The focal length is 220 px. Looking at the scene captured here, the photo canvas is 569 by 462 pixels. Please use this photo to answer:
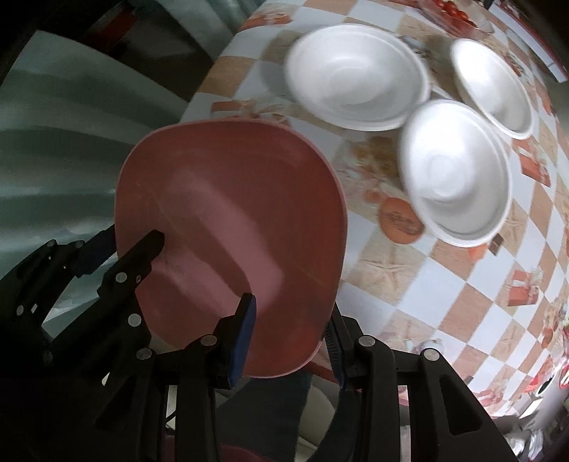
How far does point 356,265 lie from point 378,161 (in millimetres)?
114

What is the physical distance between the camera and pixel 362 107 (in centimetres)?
19.4

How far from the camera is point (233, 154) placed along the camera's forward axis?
0.414ft

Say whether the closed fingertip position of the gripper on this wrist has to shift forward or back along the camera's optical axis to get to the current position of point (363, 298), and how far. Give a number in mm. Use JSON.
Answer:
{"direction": "forward", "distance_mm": 95}

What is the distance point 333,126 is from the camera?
212 mm

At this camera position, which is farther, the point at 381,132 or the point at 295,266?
the point at 381,132

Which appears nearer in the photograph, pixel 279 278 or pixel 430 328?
pixel 279 278

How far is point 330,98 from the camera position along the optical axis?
0.651 feet

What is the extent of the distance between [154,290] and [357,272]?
197 mm

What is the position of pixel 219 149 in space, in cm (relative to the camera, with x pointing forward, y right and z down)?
(12.6, -4.2, -5.7)

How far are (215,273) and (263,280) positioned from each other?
3.7cm

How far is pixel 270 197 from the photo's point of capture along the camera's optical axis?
0.133 metres

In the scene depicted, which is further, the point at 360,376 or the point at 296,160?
the point at 296,160

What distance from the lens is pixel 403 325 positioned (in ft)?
0.710

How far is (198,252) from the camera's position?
0.152m

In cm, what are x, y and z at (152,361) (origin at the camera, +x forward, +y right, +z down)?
(6.0, -4.9, 4.6)

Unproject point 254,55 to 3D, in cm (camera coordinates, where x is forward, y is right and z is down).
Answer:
(21.5, -4.2, -24.8)

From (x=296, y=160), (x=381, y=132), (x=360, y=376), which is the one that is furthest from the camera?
(x=381, y=132)

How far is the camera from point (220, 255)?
0.492 ft

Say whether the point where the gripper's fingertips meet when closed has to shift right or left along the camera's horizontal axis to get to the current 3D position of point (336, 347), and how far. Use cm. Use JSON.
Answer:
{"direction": "right", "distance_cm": 2.0}

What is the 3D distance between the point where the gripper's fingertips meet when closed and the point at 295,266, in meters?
0.021

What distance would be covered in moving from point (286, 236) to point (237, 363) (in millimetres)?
83

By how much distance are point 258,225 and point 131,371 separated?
112 mm

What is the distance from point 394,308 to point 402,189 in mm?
132

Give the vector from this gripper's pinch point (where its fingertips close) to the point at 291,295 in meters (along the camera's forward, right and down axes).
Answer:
(0.009, 0.003, 0.001)

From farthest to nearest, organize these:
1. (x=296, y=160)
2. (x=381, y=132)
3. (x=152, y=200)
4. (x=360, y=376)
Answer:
(x=381, y=132), (x=152, y=200), (x=296, y=160), (x=360, y=376)

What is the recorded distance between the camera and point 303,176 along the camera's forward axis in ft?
0.381
